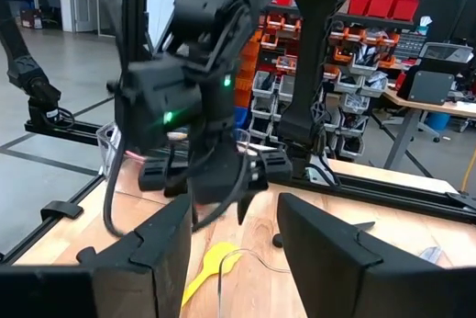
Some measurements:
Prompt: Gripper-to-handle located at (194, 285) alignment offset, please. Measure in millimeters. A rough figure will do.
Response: left by 24 mm and down by 231 mm

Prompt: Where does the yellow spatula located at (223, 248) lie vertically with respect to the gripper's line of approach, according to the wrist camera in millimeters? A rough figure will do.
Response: down by 230 mm

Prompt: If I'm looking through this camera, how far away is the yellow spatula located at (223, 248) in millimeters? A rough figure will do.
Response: 438 mm

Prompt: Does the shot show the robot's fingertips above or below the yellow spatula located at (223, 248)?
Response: above

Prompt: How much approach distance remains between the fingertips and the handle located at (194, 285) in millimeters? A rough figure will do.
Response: 194 mm

